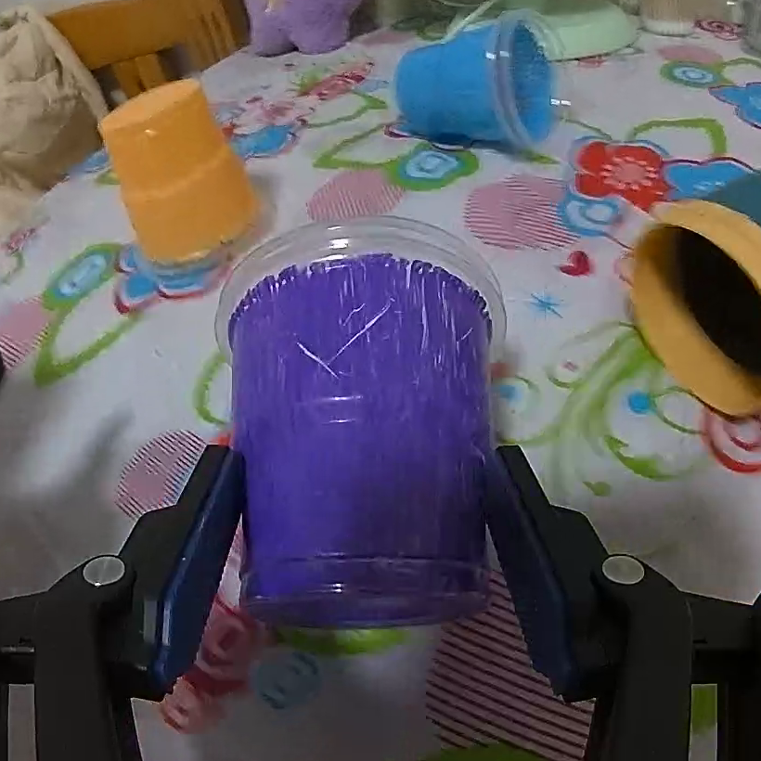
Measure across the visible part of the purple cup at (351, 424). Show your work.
True size ≈ 5.2 cm
Edge pixels: (232, 436), (489, 412)
Apparent size = √((489 - 232)² + (436 - 412)²) = 258 px
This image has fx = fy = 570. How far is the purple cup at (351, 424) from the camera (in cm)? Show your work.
Distance from the camera = focal length · true size / apparent size = 570 · 5.2 / 258 = 11.5 cm
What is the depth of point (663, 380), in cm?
16.3
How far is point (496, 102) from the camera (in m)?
0.26
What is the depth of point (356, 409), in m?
0.10
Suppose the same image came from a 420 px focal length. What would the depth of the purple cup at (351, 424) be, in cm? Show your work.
Distance from the camera = focal length · true size / apparent size = 420 · 5.2 / 258 = 8.5 cm
